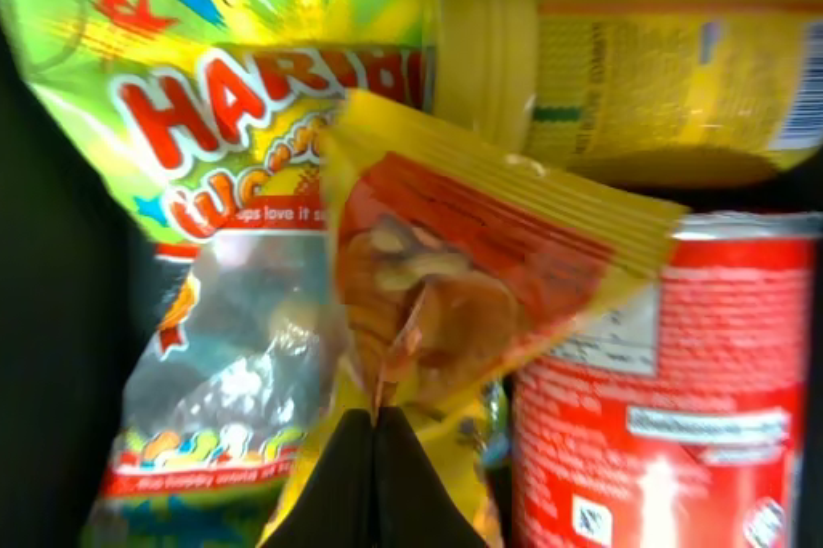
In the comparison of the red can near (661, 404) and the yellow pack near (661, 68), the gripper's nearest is the red can.
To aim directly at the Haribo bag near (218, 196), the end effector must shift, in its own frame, up.
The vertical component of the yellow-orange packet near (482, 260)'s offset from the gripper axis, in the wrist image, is 3.0 cm up.
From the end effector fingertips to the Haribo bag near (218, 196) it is 7.5 cm.
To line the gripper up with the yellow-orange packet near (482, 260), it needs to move 2.2 cm right.
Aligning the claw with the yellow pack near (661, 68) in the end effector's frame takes 6.3 cm right and 6.2 cm up.
